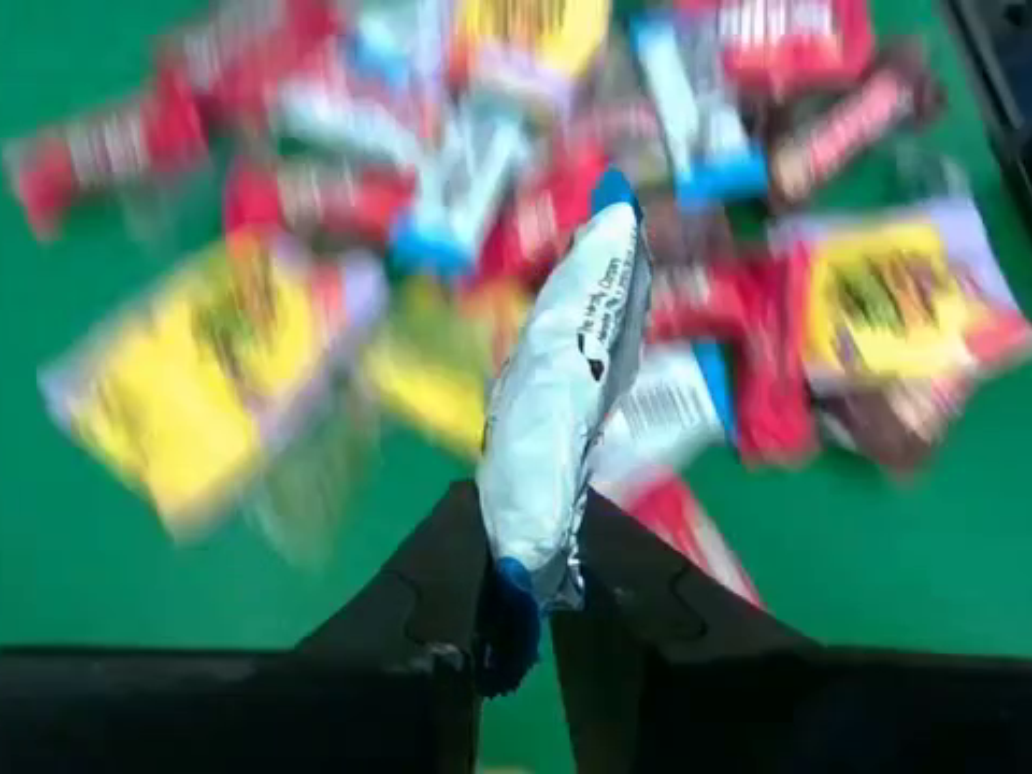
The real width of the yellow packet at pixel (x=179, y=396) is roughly 110 mm.
